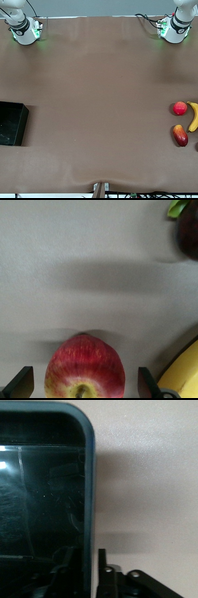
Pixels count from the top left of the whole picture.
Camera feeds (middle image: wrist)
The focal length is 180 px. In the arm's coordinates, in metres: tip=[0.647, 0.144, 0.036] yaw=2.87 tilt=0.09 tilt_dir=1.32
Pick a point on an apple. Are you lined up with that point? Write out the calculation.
Apple: at (85, 377)
Where the gripper would land: (85, 376)
Gap right in the picture ≈ 0.001 m
Gap up in the picture ≈ 0.015 m
Picture right, in the arm's axes = (cos(yaw), sin(yaw)) = (cos(2.87), sin(2.87)) = (-0.963, 0.268)
Picture up, in the arm's axes = (-sin(yaw), cos(yaw)) = (-0.268, -0.963)
Move = gap right × picture right + gap up × picture up = 0.001 × (-0.963, 0.268) + 0.015 × (-0.268, -0.963) = (-0.005, -0.014) m
New position = tip + move = (0.647, 0.144) + (-0.005, -0.014) = (0.642, 0.130) m
Length of the move = √((-0.005)² + (-0.014)²) = 0.015 m
Lined up (within 0.02 m)? 0.015 < 0.02, so yes
